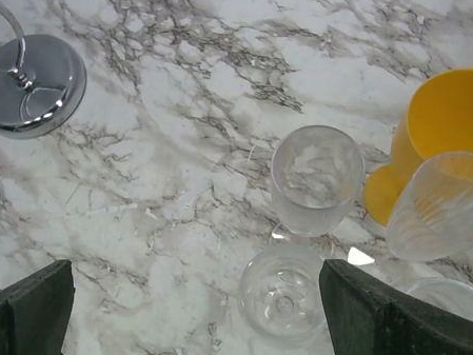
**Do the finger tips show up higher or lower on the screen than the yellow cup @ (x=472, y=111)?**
lower

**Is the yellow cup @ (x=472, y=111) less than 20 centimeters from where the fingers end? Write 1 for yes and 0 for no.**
0

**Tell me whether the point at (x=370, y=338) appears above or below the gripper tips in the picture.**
below

